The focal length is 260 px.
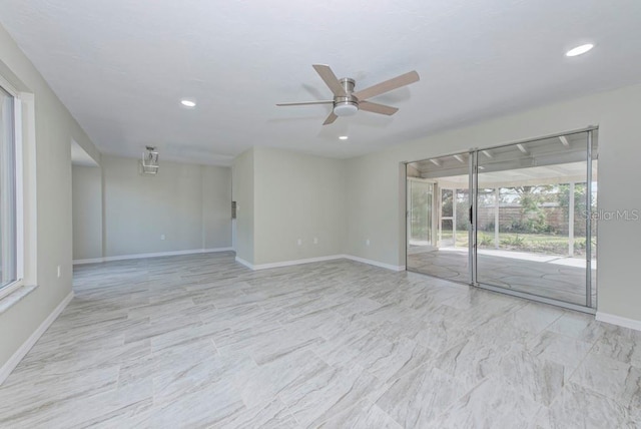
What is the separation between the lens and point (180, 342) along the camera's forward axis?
2.37 meters

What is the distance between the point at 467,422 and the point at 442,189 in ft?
24.4

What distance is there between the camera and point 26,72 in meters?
2.16

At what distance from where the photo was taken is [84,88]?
272cm

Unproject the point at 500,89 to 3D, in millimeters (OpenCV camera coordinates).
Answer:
(1914, -1328, 2740)

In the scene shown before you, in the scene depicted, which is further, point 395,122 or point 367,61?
point 395,122

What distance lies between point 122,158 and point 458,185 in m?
8.60

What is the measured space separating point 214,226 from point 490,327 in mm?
6840

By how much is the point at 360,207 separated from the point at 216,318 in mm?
4026

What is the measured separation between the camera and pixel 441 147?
4.33 meters

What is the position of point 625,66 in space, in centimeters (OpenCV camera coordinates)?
(273, -132, 230)

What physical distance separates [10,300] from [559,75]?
5132 mm

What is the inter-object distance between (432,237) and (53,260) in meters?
8.12

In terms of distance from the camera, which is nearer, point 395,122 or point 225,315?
point 225,315

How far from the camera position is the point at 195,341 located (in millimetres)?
2391

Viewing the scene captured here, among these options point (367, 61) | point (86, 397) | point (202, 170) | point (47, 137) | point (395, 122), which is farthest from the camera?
point (202, 170)

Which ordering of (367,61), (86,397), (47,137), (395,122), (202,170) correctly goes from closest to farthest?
(86,397) < (367,61) < (47,137) < (395,122) < (202,170)

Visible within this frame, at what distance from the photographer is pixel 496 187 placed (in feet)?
14.0

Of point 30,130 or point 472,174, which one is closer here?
point 30,130

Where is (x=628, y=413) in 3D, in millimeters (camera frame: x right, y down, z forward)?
(1867, 1205, 1561)

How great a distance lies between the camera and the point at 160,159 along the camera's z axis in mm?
6520

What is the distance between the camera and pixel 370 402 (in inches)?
64.9

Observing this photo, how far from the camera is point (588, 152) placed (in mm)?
3055
